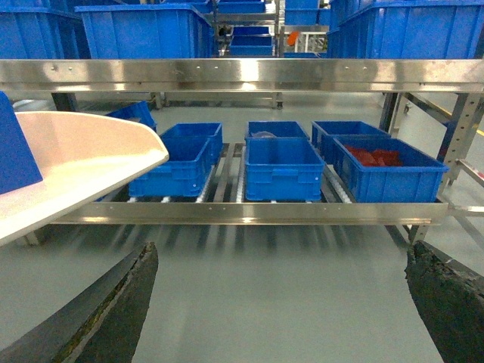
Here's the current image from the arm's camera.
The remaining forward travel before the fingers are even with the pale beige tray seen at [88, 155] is 19.9 centimeters.
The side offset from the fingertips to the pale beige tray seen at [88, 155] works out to 17.2 centimeters to the left.
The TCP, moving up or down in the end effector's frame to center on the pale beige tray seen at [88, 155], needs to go 5.4 centimeters down.
